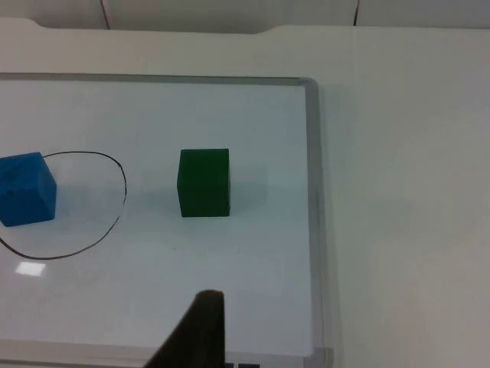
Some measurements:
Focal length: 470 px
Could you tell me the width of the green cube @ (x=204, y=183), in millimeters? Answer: 49
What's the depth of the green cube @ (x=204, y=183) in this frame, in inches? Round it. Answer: 17
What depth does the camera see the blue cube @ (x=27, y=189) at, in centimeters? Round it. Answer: 44
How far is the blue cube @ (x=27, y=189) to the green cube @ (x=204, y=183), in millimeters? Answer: 165
